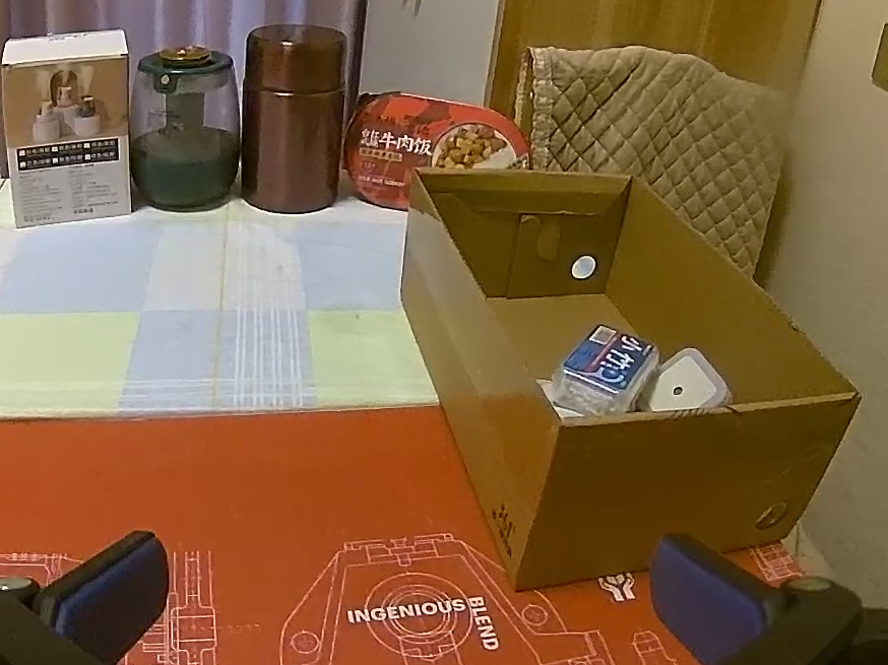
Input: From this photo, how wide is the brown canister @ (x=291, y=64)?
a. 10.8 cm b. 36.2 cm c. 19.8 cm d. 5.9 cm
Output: a.
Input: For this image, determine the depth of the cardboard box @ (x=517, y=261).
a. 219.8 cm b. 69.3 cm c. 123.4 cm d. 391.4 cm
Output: b.
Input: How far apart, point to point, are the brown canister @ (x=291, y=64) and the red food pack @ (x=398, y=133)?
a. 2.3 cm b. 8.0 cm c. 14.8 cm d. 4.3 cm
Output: c.
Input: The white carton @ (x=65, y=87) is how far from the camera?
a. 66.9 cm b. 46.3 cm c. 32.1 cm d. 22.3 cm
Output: a.
